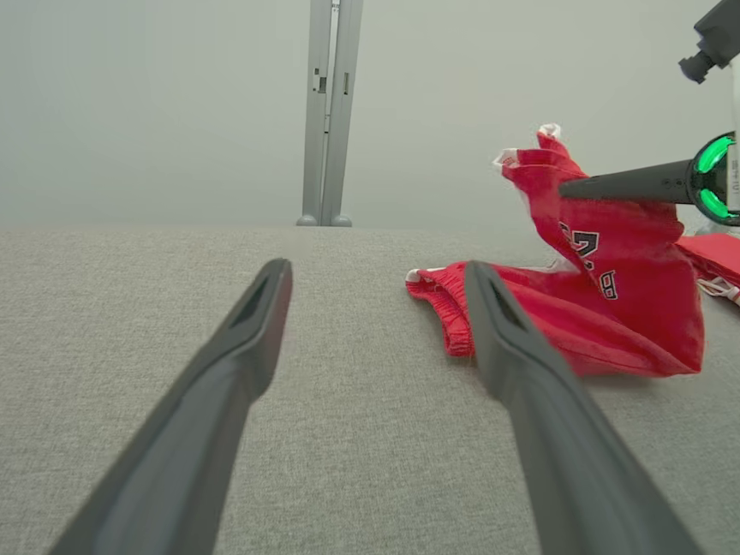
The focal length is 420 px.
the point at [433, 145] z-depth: 30.5 inches
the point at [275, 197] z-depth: 30.2 inches
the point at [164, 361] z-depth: 10.6 inches
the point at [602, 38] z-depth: 28.7 inches
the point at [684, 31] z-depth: 29.6 inches
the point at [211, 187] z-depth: 28.8 inches
